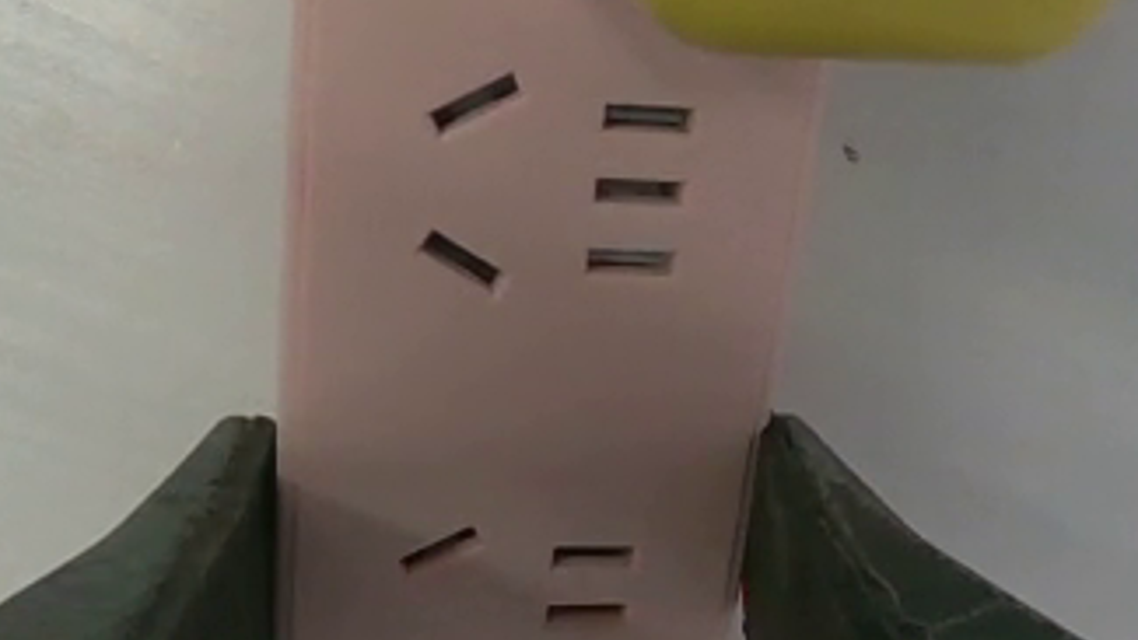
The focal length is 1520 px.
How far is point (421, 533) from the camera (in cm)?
13.6
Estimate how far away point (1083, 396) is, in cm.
17.4
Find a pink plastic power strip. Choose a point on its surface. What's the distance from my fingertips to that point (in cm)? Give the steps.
Where the fingertips would meet: at (515, 445), depth ≈ 15.0 cm
Pink plastic power strip: at (554, 162), depth ≈ 12.4 cm
Ahead = object depth − fingertip depth = 12.4 − 15.0 = -2.6 cm
Right of the fingertips ≈ 0.3 cm
Down from the fingertips ≈ -2.6 cm
Distance = √(ahead² + right² + down²) = √((-2.6)² + 0.3² + (-2.6)²) = 3.7 cm
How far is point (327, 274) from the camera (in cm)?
12.6
